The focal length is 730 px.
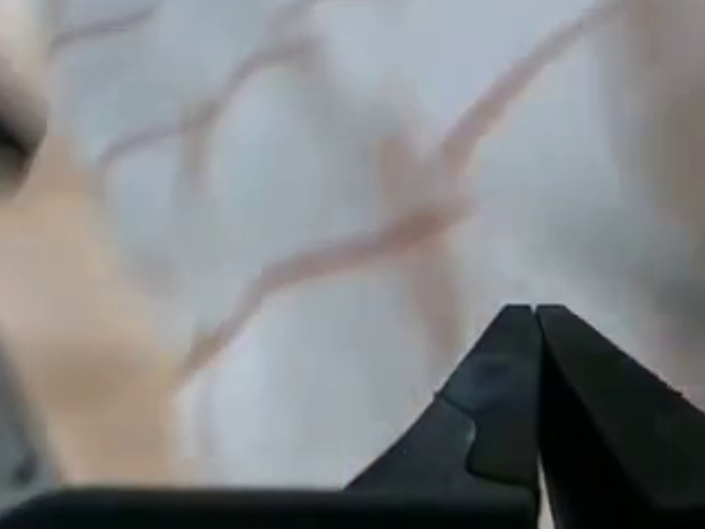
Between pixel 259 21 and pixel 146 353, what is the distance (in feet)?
0.45

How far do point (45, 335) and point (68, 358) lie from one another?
0.078 feet

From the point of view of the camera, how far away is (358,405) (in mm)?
200

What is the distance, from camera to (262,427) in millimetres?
234

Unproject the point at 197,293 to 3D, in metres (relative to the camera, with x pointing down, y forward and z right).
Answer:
(0.009, 0.259, -0.051)

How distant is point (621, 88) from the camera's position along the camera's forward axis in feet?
0.44

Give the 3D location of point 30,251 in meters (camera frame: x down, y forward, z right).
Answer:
(-0.007, 0.372, -0.151)

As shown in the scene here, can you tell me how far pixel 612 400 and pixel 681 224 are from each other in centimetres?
6.8

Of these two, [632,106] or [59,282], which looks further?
[59,282]

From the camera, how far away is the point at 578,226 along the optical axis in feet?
0.47

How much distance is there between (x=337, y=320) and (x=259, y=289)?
0.04 meters

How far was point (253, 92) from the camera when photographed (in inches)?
8.92

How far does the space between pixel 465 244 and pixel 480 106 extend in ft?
0.10

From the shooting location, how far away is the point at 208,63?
243 mm

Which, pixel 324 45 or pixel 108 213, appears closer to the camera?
pixel 324 45

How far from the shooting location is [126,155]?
0.950ft

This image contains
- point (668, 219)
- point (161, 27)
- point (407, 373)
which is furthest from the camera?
point (161, 27)

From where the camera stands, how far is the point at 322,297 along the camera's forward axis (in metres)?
0.21

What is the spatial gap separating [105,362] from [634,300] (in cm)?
24.2

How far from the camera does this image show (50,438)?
1.207 feet

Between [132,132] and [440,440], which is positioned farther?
[132,132]

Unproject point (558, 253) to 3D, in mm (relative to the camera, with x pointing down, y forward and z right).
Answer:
(-2, 147, 43)

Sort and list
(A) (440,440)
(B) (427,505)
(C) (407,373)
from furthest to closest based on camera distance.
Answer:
1. (C) (407,373)
2. (A) (440,440)
3. (B) (427,505)
